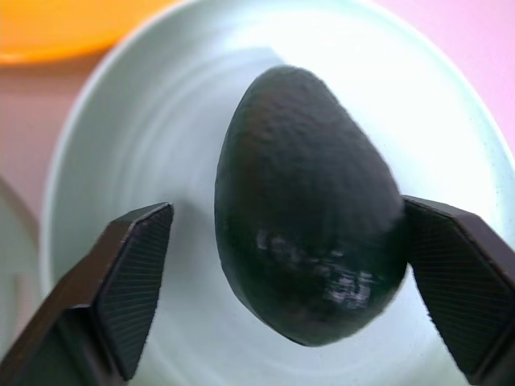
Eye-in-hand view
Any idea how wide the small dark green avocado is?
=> Probably around 5 centimetres.
